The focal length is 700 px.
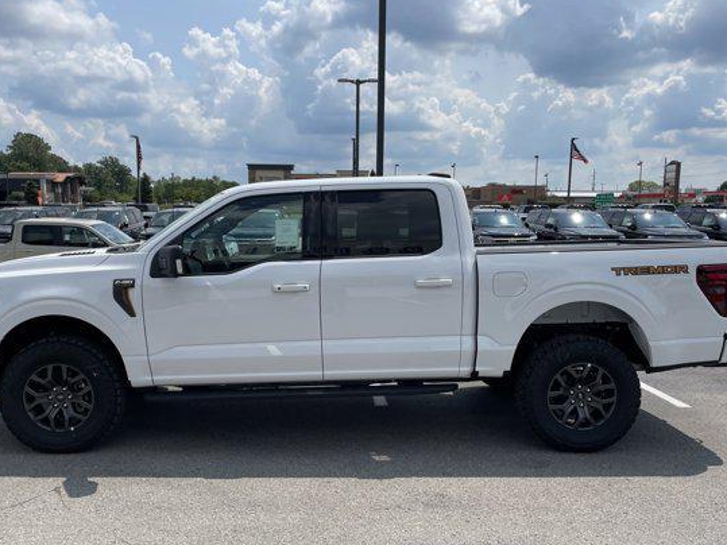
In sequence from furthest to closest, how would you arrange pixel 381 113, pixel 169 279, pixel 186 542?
pixel 381 113, pixel 169 279, pixel 186 542

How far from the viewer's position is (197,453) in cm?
500

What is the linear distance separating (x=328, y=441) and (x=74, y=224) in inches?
352

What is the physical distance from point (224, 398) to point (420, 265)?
1687 mm

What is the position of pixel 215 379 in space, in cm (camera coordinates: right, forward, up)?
(-105, 488, -76)

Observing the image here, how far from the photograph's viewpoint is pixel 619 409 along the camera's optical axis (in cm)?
500

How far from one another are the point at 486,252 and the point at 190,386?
7.78 ft

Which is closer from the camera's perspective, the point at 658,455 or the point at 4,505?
the point at 4,505

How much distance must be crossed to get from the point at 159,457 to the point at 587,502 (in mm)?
2890

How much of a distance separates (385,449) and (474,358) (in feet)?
3.11

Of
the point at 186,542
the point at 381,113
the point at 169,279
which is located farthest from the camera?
the point at 381,113

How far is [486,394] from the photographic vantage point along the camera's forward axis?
22.1ft

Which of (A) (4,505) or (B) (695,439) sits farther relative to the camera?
(B) (695,439)

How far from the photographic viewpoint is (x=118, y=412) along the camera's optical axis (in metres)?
4.88

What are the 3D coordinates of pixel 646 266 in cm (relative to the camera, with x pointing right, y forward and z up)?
(201, 503, 4)

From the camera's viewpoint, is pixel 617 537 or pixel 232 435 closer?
pixel 617 537

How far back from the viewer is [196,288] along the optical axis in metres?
4.80

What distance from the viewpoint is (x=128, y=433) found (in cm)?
544

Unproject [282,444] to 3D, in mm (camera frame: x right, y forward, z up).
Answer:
(-612, 5216, -1300)

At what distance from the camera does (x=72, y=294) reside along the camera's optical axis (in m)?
4.76

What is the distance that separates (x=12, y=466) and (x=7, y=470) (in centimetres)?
7

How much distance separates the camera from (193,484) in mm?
4430

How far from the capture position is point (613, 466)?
4845mm
